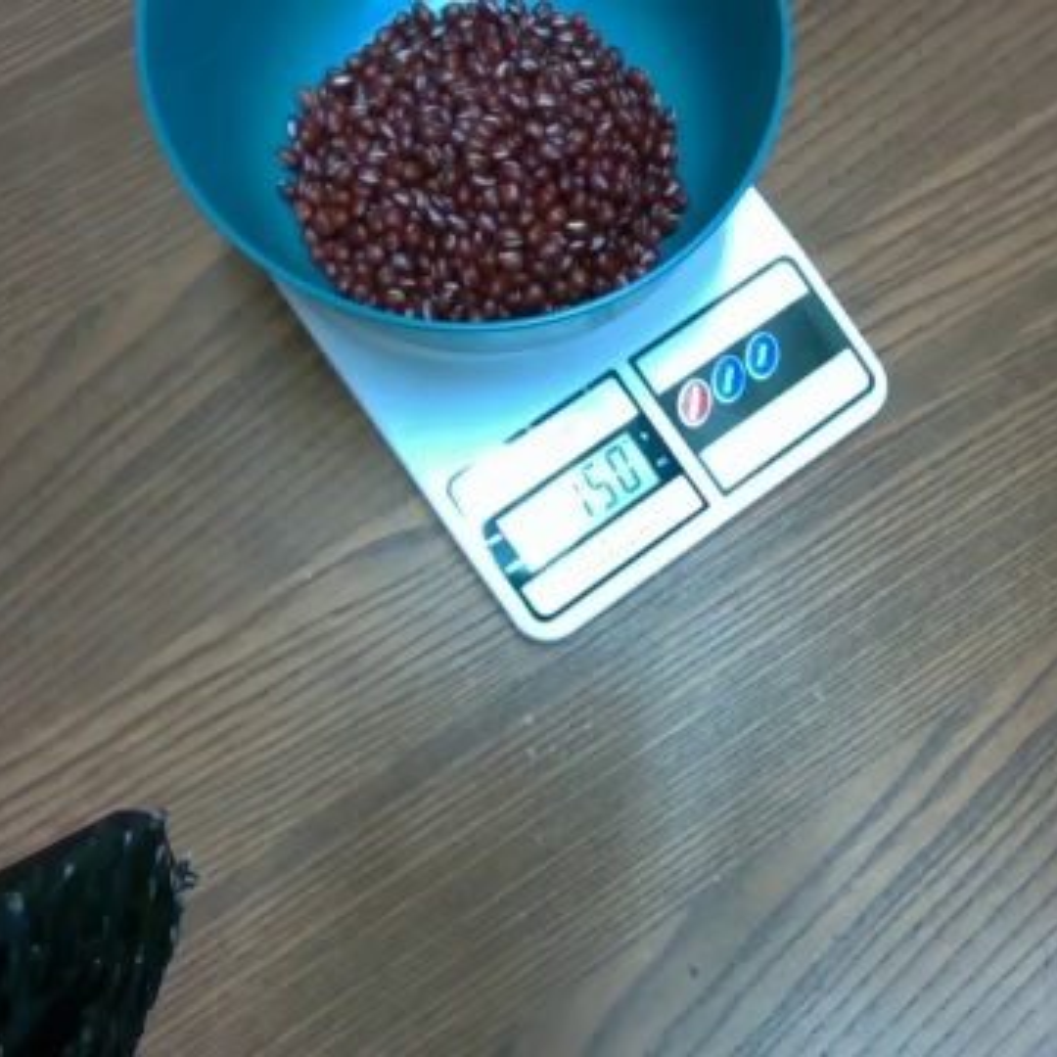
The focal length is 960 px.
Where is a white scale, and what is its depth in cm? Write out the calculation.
Pixel: (591, 444)
Edges: (411, 472), (777, 217)
Apparent span = sqrt((777 - 411)**2 + (472 - 217)**2) = 446 px
Real span ~ 15.1 cm
Distance from the camera = focal length * real span / apparent span = 960 * 15.1 / 446 = 32.5 cm
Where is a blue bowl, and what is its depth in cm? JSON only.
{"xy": [233, 54], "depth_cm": 27.0}
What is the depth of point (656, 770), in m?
0.316
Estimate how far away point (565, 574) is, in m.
0.309
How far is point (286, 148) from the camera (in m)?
0.292
